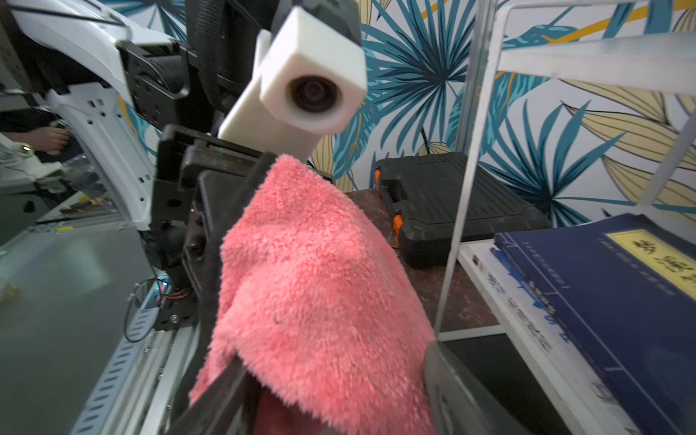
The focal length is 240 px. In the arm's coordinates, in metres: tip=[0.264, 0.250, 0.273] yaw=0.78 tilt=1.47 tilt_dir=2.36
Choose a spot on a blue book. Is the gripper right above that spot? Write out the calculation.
Blue book: at (610, 272)
Going straight down, the gripper lands at: (343, 353)
Error right in the image: about 0.201 m
Error up in the image: about 0.084 m
Image right, in the arm's axes = (cos(yaw), sin(yaw)) = (cos(0.78), sin(0.78)) = (0.711, 0.703)
Image up, in the arm's axes = (-sin(yaw), cos(yaw)) = (-0.703, 0.711)
Move = error right * image right + error up * image up = 0.201 * (0.711, 0.703) + 0.084 * (-0.703, 0.711) = (0.084, 0.201) m
Goal = tip + move = (0.264, 0.250) + (0.084, 0.201) = (0.348, 0.451) m
Distance to move = sqrt(0.084^2 + 0.201^2) = 0.218 m
Lined up (within 0.02 m)? 0.218 >= 0.02, so no
